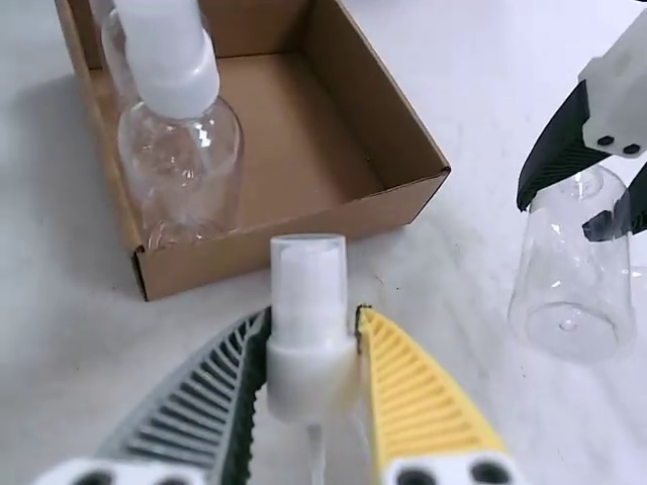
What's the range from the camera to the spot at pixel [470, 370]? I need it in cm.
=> 23.0 cm.
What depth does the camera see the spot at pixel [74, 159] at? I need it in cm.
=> 24.5 cm.
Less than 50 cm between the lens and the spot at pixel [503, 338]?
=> Yes.
